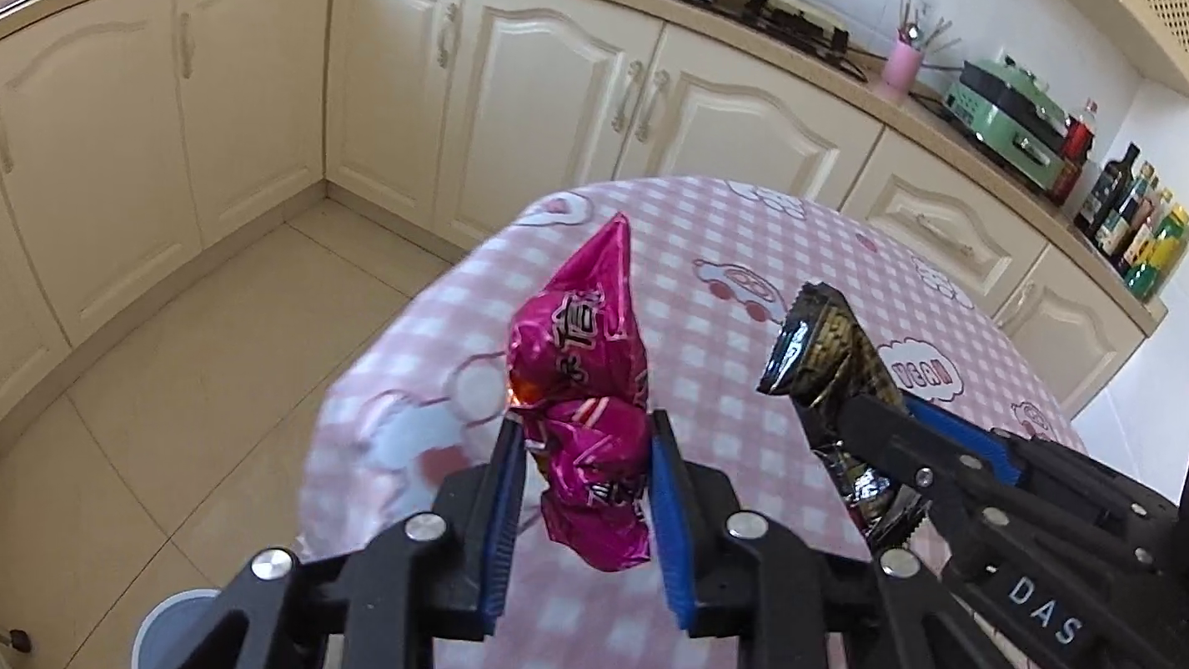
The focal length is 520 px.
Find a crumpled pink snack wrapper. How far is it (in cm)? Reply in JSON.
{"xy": [585, 375], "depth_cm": 11.3}
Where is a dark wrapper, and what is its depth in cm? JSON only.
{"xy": [823, 346], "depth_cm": 15.1}
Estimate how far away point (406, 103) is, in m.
1.079
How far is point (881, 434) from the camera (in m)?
0.130
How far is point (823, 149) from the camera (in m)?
0.779
